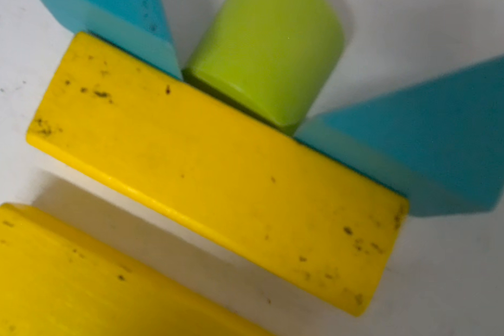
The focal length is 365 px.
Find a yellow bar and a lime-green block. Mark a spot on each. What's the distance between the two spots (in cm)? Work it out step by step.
Yellow bar: pixel (217, 168), depth ≈ 8.8 cm
Lime-green block: pixel (264, 44), depth ≈ 8.9 cm
Gap in the image plane ≈ 3.0 cm
Depth gap = 8.9 − 8.8 = 0.1 cm
Total distance = √(gap in the image plane² + depth gap²) = √(3.0² + 0.1²) = 3.0 cm
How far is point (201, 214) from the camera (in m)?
0.09
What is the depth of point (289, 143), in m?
0.09
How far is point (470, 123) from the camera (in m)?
0.08
